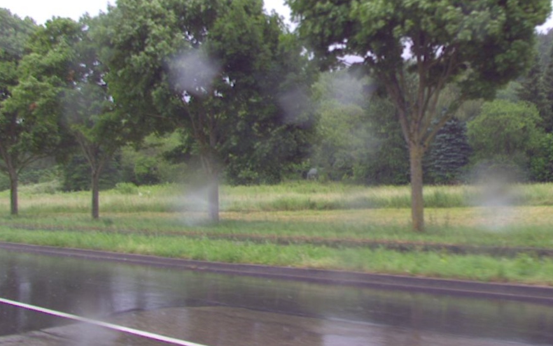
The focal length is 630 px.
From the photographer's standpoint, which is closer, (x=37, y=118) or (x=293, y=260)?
(x=293, y=260)

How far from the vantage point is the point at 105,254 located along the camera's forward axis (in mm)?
17817

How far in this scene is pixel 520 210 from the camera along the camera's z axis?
29.8 m

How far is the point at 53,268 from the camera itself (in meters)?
20.4

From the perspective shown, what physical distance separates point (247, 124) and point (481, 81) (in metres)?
9.46

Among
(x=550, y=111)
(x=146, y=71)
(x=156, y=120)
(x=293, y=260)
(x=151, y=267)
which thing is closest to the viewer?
(x=293, y=260)

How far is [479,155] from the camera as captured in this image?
218ft

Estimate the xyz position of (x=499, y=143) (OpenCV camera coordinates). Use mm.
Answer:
(24262, -3114, 66698)

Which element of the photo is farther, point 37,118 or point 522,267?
point 37,118

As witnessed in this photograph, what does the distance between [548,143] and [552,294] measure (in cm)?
5868

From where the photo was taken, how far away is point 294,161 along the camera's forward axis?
89.7 ft

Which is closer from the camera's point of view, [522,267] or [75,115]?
[522,267]

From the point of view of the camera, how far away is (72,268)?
63.0 feet

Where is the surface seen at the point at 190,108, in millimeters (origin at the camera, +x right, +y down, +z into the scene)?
(-3550, -2669, 27687)

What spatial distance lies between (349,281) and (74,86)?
2237 centimetres

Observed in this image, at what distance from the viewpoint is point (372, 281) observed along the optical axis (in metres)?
11.5

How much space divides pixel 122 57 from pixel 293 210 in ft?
55.4

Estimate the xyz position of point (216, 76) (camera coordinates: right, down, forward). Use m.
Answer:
(-2.09, -3.34, 23.24)

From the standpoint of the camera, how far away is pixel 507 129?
206ft

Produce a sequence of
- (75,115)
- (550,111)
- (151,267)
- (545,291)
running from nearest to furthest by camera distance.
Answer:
(545,291)
(151,267)
(75,115)
(550,111)

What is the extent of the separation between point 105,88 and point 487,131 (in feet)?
145

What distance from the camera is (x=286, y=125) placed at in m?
24.5

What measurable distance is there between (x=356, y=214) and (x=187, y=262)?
1755cm
